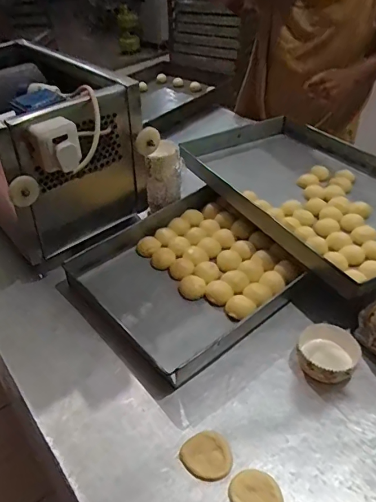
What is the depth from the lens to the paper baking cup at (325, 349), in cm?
69.8
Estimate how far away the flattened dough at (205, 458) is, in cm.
61.9
